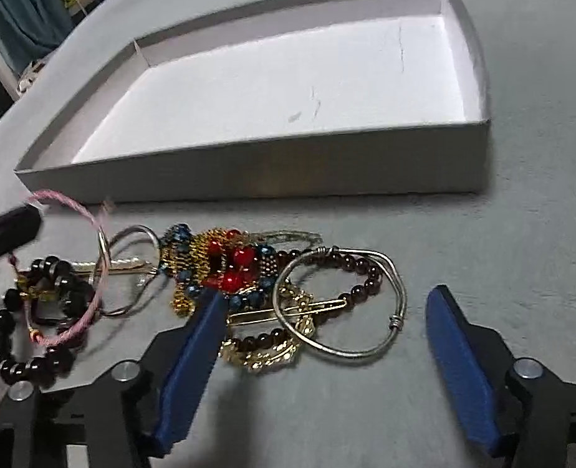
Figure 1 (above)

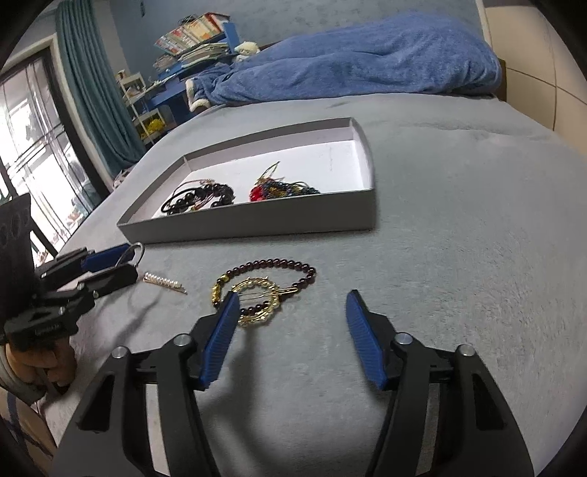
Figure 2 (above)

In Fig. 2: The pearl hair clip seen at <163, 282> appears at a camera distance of 178 millimeters.
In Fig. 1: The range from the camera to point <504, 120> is 165 millimeters.
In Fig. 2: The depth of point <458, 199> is 166 millimeters.
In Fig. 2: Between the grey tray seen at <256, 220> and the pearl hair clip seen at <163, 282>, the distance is 103 millimeters.
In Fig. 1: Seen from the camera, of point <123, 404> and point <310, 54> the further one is point <310, 54>.
